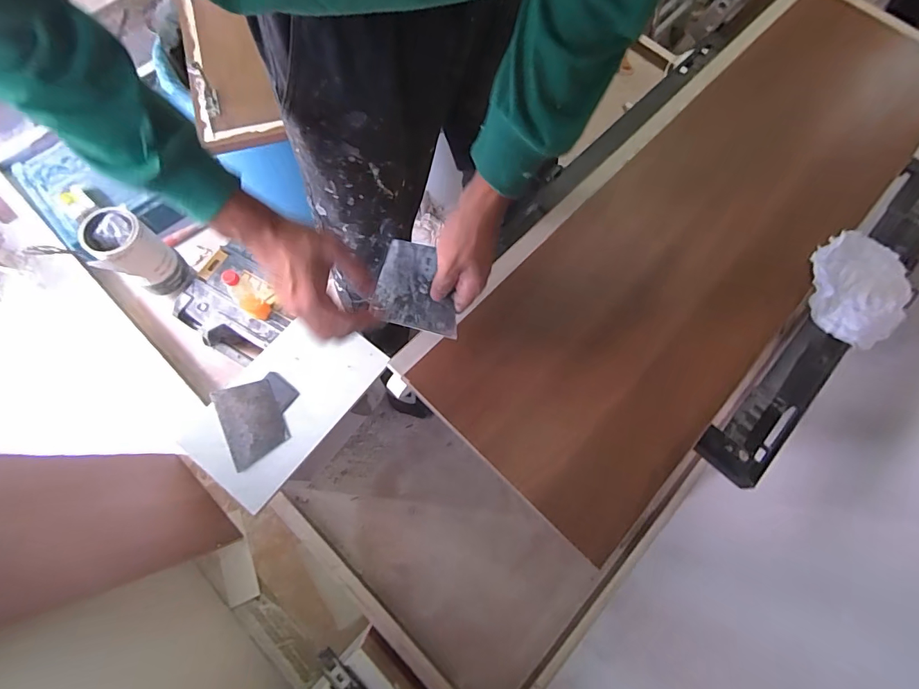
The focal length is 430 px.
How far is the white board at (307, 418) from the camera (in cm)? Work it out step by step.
Opposite edges: (359, 335), (223, 489)
Real size: about 37.0 cm
Size in pixels = sqrt((359 - 223)^2 + (489 - 335)^2) = 205 px
Distance from the camera = focal length * real size / size in pixels = 430 * 37.0 / 205 = 77.6 cm
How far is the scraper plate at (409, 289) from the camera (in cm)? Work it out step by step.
Opposite edges: (416, 243), (416, 330)
Real size: about 10.0 cm
Size in pixels = 330 - 243 = 87 px
Distance from the camera = focal length * real size / size in pixels = 430 * 10.0 / 87 = 49.4 cm
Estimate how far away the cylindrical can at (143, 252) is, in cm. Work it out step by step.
Opposite edges: (86, 217), (176, 295)
Real size: about 28.3 cm
Size in pixels = sqrt((176 - 86)^2 + (295 - 217)^2) = 119 px
Distance from the camera = focal length * real size / size in pixels = 430 * 28.3 / 119 = 102.3 cm
